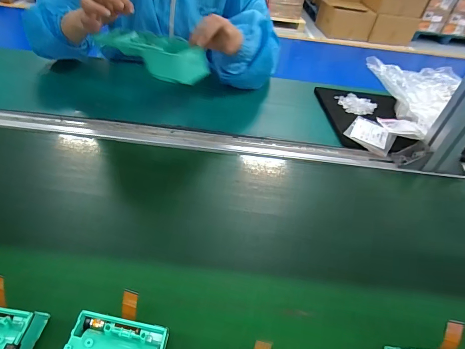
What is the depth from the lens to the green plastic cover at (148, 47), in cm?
52.7
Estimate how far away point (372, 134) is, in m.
0.581
